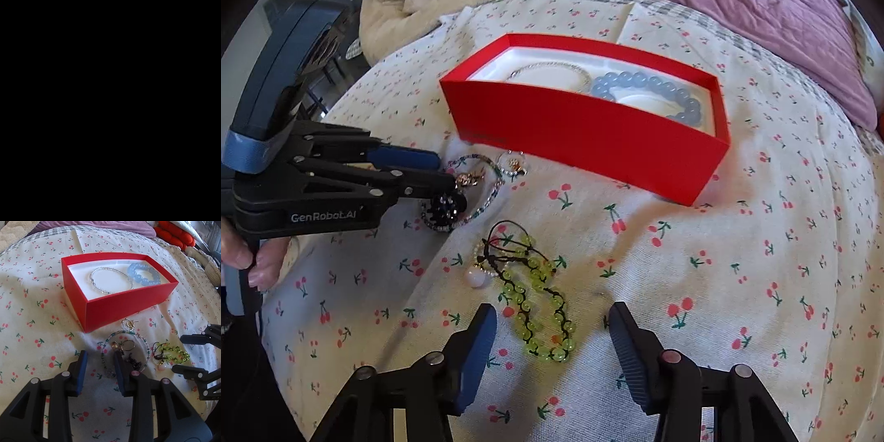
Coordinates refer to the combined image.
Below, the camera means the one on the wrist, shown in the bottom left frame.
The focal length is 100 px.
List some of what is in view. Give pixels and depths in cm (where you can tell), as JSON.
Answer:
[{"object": "pale blue bead bracelet", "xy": [144, 274]}, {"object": "white bedsheet", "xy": [19, 322], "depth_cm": 10.3}, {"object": "red box", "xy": [129, 309], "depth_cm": 13.5}]

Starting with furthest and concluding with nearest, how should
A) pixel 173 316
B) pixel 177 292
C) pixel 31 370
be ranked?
pixel 177 292 → pixel 173 316 → pixel 31 370

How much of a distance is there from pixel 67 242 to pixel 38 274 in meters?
0.139

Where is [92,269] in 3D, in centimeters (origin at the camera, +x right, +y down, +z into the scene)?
(-2.4, -8.7, 12.8)

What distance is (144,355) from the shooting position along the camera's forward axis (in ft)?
0.433

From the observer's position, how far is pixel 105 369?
11.4 cm

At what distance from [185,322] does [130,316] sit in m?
0.131

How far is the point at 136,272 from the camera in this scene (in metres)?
0.151

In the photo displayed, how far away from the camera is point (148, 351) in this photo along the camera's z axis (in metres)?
0.136

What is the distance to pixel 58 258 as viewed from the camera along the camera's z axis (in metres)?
0.172

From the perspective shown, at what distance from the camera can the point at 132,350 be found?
13.1 cm

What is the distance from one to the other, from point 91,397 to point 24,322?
0.128m

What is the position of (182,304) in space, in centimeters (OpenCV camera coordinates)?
(18.2, -6.6, 21.1)

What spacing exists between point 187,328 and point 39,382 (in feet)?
0.813

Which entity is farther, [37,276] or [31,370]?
[37,276]

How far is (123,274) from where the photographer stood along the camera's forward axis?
142mm

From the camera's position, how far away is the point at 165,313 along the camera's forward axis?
0.573ft

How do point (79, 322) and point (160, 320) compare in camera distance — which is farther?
point (160, 320)
